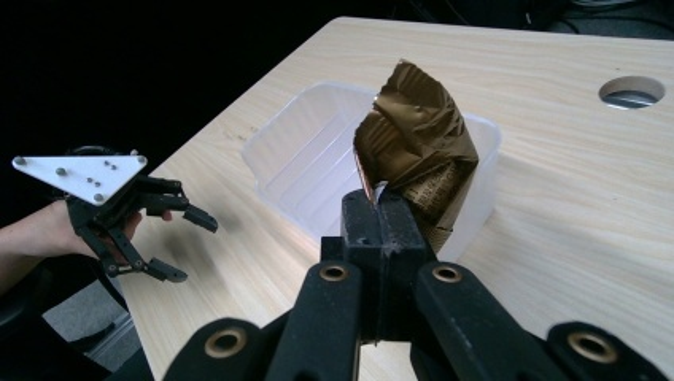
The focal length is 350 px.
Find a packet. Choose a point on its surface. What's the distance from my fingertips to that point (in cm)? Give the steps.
Where the fingertips would meet: pixel (363, 216), depth ≈ 11.2 cm
Packet: pixel (415, 153), depth ≈ 10.3 cm
Ahead = object depth − fingertip depth = 10.3 − 11.2 = -0.9 cm
Right of the fingertips ≈ 1.5 cm
Down from the fingertips ≈ -2.0 cm
Total distance = √(ahead² + right² + down²) = √((-0.9)² + 1.5² + (-2.0)²) = 2.7 cm
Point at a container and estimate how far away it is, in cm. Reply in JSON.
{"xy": [298, 153], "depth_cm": 40.6}
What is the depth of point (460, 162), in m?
0.11
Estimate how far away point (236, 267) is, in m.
0.39
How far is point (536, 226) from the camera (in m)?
0.28
